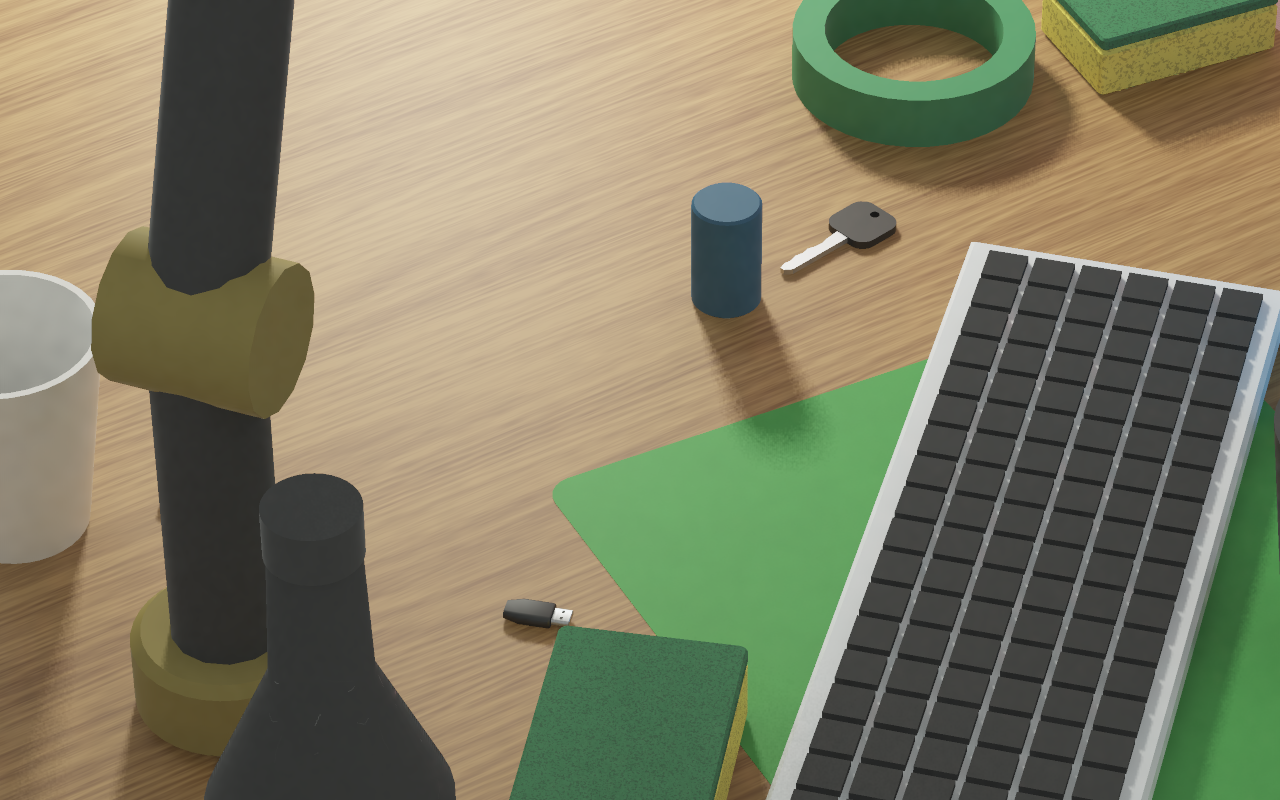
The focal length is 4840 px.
### Distance of the plug at pixel column 536, row 613 from the lens (meters)? Roughly is fine. Just the number.
1.8

### Could you estimate how far point column 530, row 256 is from the camera (meters)? Roughly is fine. Just the number.
2.0

### What's the camera depth reading for the key at pixel column 850, row 230 (meters)? Roughly is fine. Just the number.
2.0

### Quick one: depth of the keyboard at pixel column 1040, row 539 (meters)? Roughly is fine. Just the number.
1.8

### I want the one farther from the camera, point column 213, row 720 or point column 875, row 72.
point column 875, row 72

